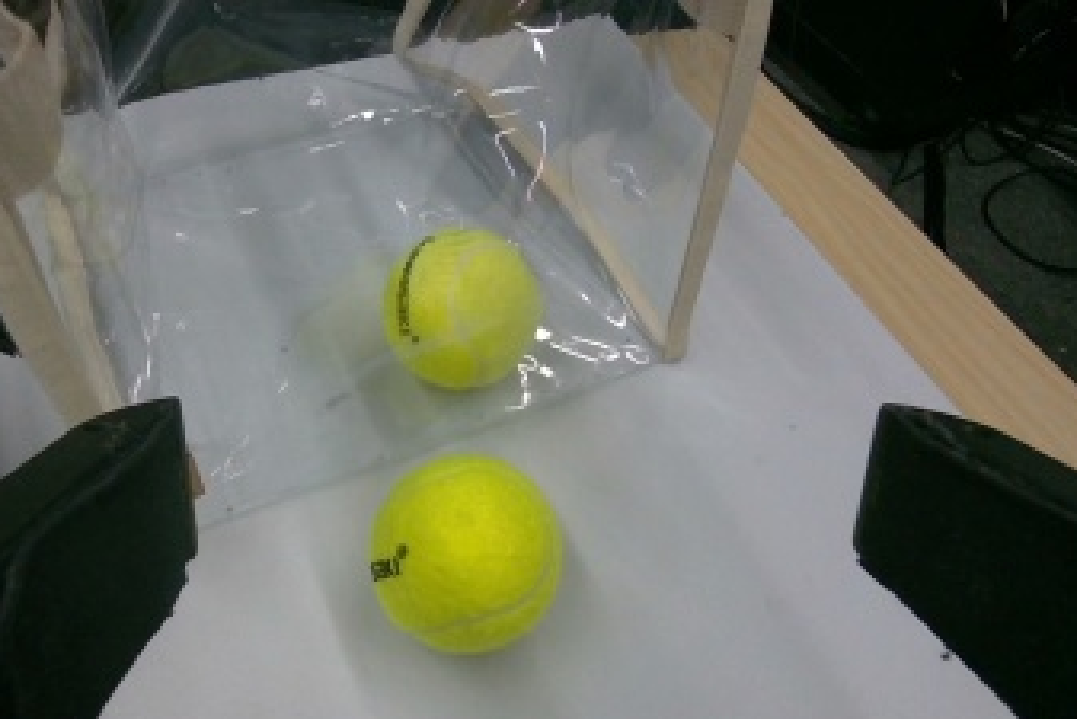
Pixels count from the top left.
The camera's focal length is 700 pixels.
> Let's figure out how wide the yellow tennis ball seen at x=464, y=548 is. Round it.
6cm.
> Which object, the yellow tennis ball seen at x=464, y=548 or the bag seen at x=209, y=154, has more distance to the camera?
The bag.
> How much is the distance from the bag seen at x=209, y=154 to the yellow tennis ball seen at x=464, y=548? Round it.
28cm.
